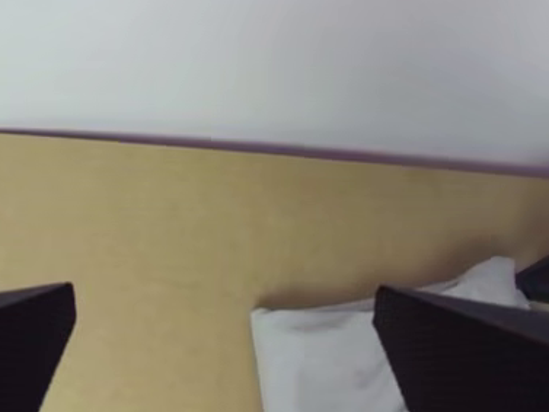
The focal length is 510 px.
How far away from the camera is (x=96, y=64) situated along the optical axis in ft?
1.301

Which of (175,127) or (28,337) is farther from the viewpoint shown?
(175,127)

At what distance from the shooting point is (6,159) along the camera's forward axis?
1.432 ft

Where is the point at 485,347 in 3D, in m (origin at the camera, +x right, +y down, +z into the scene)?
(0.033, 0.022, 0.071)

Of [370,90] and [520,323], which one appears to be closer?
[520,323]

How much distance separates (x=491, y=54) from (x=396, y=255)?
0.227 meters

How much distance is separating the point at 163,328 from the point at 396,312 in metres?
0.347

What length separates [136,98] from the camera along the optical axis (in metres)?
0.446

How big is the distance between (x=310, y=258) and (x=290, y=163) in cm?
10.6

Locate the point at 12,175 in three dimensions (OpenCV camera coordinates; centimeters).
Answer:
(-24.8, -2.6, 43.3)

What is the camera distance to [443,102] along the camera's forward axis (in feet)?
1.673

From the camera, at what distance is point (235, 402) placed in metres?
0.409

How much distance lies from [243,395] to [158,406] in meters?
0.074

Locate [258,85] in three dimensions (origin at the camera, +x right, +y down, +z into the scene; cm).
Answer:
(-1.4, -11.1, 45.3)

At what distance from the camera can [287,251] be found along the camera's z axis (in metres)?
0.486

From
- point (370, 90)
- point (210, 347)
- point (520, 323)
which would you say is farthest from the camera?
point (370, 90)

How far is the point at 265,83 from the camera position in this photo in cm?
45.1

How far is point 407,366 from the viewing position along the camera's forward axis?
9.8cm

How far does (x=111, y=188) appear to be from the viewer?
1.505ft

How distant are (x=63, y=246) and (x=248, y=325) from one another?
17.9 centimetres

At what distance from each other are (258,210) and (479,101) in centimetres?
26.9

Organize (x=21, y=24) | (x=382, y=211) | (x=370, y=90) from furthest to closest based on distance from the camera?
1. (x=382, y=211)
2. (x=370, y=90)
3. (x=21, y=24)
